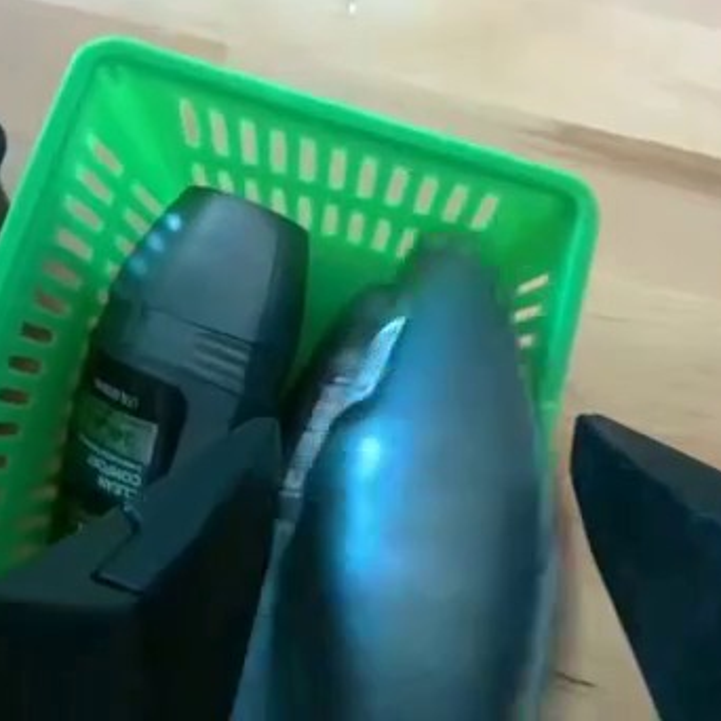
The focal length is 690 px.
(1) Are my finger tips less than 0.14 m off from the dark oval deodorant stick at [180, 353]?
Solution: Yes
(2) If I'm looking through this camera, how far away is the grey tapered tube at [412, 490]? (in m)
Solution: Measured from the camera, the grey tapered tube at [412, 490] is 0.105 m away.
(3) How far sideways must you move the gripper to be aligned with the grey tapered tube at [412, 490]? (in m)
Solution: The lateral offset of the grey tapered tube at [412, 490] from the gripper fingertips is 0.005 m to the left.
